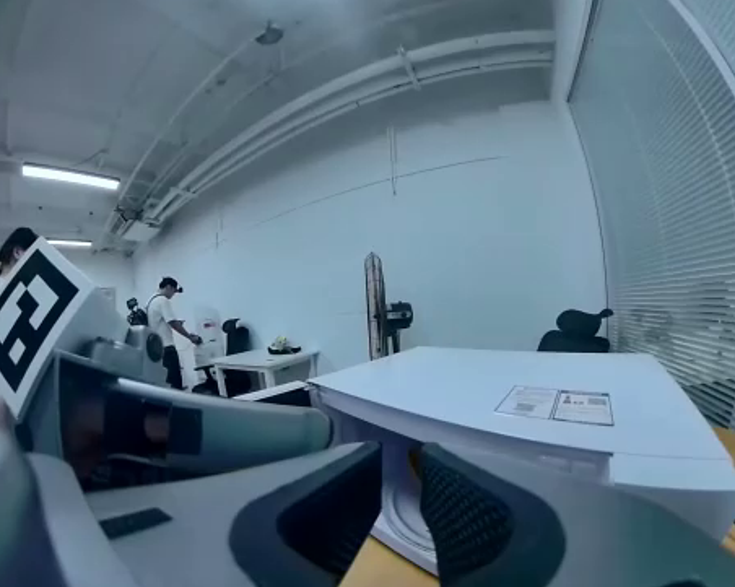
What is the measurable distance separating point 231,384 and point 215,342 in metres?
0.846

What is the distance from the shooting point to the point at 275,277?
7.868 feet

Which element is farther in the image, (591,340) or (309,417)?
(591,340)

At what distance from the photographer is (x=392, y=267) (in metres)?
1.827

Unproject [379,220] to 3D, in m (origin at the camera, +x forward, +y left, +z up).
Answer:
(1.901, -0.087, 0.573)

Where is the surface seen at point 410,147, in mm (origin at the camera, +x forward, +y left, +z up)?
(1828, -314, 1187)

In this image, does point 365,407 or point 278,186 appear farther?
point 278,186

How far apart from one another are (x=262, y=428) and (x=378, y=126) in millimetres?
2430

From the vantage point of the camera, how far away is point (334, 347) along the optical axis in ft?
6.768

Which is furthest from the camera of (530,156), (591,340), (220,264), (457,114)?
(220,264)

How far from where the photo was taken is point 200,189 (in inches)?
103.54

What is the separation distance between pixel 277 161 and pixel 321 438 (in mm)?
2995

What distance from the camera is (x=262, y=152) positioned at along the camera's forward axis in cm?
215.8

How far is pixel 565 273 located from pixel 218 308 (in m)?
3.452

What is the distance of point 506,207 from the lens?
4.763 feet

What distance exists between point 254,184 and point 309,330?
5.975 feet

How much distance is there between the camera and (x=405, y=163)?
6.024ft

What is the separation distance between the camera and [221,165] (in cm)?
229.8

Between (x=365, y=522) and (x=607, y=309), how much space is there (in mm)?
1300

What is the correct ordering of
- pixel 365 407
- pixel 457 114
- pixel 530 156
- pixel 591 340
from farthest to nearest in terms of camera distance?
pixel 457 114 > pixel 530 156 > pixel 591 340 > pixel 365 407

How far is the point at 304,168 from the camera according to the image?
2311 mm

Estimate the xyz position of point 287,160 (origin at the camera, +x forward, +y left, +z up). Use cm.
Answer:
(244.1, 86.6, 139.5)

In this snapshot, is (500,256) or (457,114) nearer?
(500,256)
